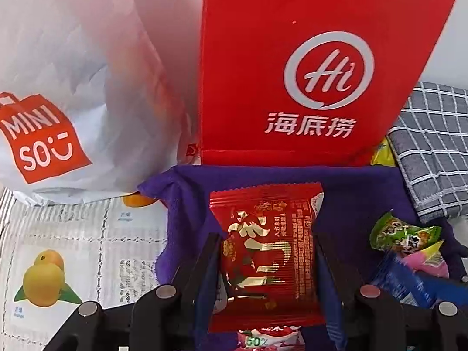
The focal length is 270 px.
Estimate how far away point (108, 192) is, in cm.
26.2
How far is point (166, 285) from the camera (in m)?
0.079
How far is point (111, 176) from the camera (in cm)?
23.0
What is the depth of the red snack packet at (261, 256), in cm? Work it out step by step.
Real size ≈ 3.8 cm
Endpoints: (220, 257), (314, 256)
Size in pixels = sqrt((314 - 220)^2 + (257 - 256)^2) = 94 px
Distance = focal length * real size / size in pixels = 270 * 3.8 / 94 = 10.9 cm
